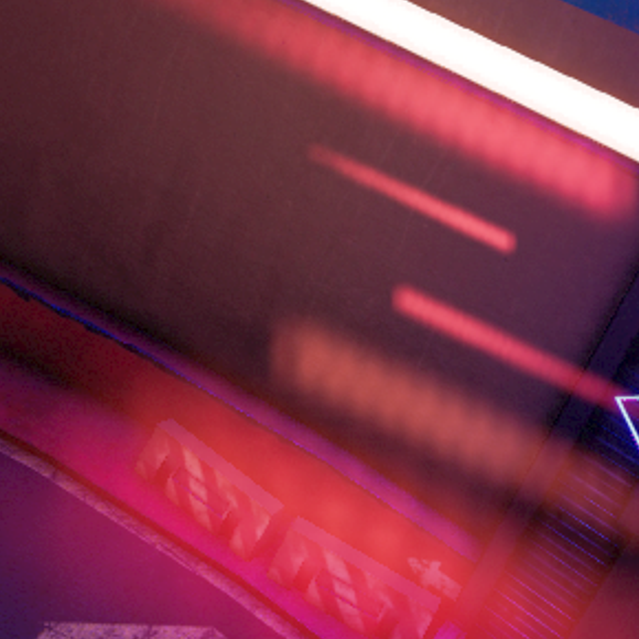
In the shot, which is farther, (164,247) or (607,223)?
(164,247)

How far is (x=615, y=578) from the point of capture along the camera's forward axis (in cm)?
930

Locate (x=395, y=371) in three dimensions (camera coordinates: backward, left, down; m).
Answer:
(-11.61, -1.31, 0.82)

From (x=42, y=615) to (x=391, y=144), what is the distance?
25.4 ft

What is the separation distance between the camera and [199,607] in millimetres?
10698

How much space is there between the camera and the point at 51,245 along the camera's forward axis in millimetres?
13804

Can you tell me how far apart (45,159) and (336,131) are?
5408mm

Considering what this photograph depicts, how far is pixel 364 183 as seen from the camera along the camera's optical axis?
36.2 feet

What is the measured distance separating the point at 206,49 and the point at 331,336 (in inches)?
198

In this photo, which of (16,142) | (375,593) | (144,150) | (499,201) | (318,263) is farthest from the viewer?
(16,142)

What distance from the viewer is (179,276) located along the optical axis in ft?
42.8

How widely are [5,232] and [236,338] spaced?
4.74 metres

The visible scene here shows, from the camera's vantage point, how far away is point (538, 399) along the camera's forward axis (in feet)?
34.1

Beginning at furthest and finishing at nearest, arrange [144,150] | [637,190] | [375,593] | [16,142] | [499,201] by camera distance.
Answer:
[16,142] > [144,150] > [375,593] > [499,201] > [637,190]

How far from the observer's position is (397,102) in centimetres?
1042

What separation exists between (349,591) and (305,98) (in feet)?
24.7

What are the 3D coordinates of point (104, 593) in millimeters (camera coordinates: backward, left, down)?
(-10494, 2701, 3595)

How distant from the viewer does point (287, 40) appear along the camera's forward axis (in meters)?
11.0

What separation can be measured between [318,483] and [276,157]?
540 centimetres

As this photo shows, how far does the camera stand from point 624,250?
9.23 metres

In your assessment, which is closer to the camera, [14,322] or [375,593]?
[375,593]

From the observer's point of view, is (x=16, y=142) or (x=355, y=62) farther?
(x=16, y=142)

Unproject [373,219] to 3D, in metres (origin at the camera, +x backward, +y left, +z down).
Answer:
(-11.12, -0.91, -1.61)
